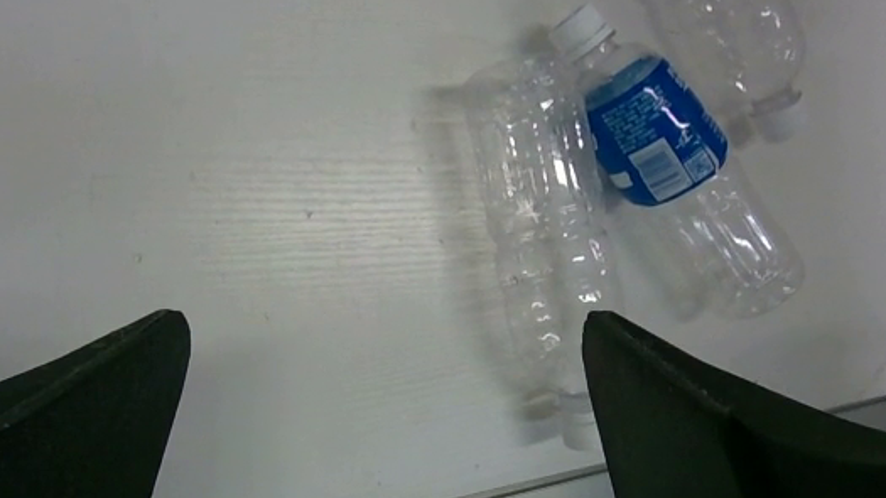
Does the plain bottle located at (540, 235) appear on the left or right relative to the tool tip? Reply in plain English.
Right.

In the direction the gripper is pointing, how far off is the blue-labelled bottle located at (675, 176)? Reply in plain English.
18.0 cm forward.

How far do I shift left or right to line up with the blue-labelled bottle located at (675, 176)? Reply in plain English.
Probably 15.3 cm to the right.

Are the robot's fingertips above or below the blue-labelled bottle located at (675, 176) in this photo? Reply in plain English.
The robot's fingertips appear below the blue-labelled bottle located at (675, 176) in the photo.

